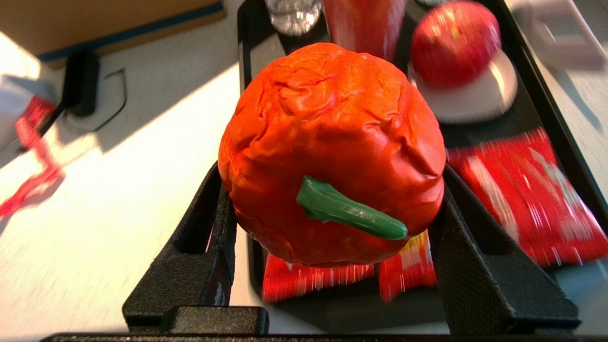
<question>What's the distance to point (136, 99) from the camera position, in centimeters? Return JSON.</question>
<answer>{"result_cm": 42.4}</answer>
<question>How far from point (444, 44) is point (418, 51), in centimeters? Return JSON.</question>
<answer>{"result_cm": 2.6}</answer>
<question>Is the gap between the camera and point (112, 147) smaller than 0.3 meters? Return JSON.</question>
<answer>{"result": false}</answer>
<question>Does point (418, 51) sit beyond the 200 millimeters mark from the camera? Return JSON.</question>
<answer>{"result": true}</answer>
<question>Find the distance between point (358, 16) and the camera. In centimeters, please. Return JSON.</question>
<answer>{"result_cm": 25.1}</answer>
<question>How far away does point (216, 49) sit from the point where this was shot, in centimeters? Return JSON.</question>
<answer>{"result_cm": 44.3}</answer>
